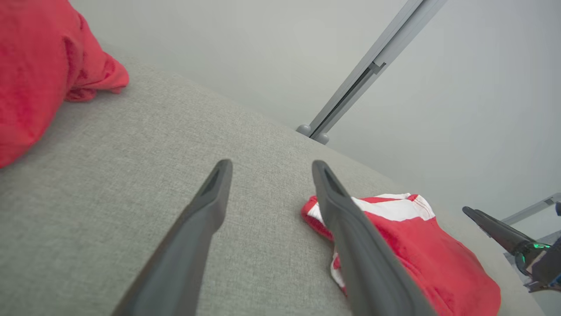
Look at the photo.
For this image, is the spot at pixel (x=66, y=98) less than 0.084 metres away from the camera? no
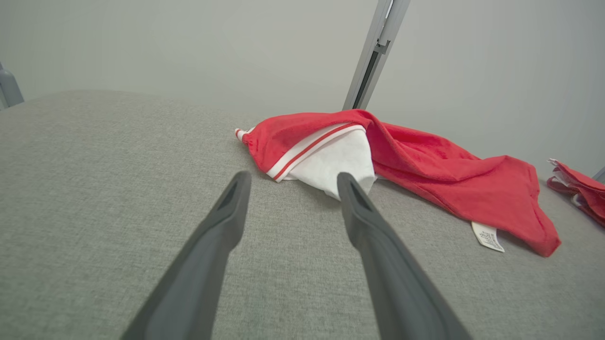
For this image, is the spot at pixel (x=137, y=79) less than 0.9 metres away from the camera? yes
